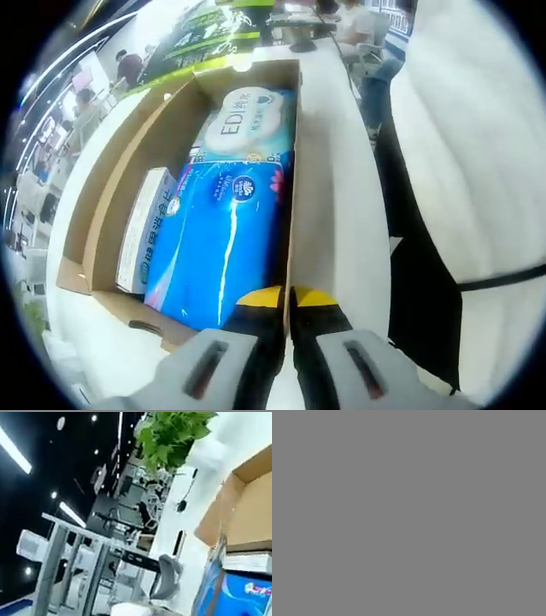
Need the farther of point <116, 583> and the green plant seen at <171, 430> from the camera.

point <116, 583>

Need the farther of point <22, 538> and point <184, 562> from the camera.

point <22, 538>

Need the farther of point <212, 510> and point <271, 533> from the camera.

point <212, 510>

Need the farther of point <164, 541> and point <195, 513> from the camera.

point <164, 541>

